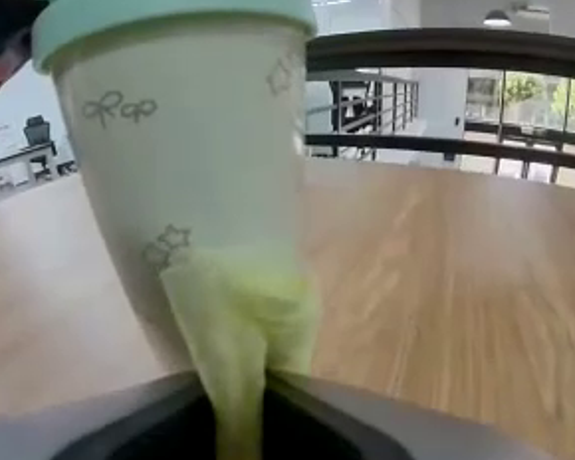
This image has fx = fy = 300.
estimated 3D distance, the point at 163,205 to the point at 139,16 (centimetres):
5.2
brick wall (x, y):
brick wall not visible
cup in view:
yes
the cloth at 236,401 → the point at 165,229 length (centimetres):
5.6
